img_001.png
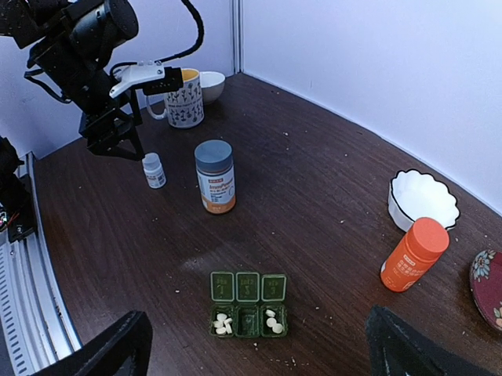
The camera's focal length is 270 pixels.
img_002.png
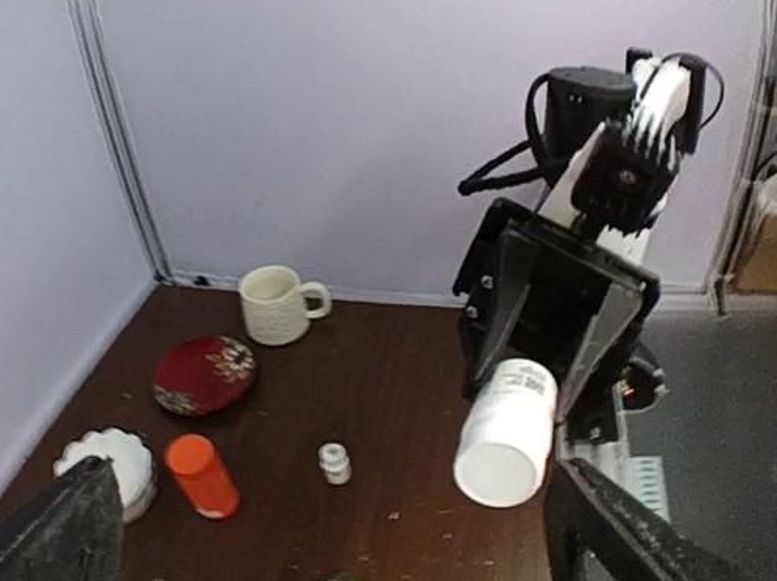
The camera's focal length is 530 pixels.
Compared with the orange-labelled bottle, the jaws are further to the right in the image.
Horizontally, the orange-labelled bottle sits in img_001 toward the right.
